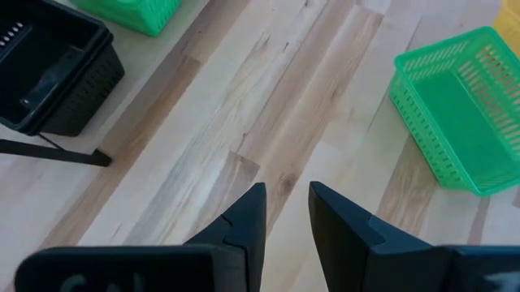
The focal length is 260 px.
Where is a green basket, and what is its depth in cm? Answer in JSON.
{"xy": [456, 85], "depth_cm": 31.3}
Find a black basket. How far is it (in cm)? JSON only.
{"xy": [51, 36], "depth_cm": 29.1}
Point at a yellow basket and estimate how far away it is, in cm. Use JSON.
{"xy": [504, 20], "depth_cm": 27.9}
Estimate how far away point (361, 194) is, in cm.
28.3
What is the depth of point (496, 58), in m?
0.273
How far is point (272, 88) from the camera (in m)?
0.326
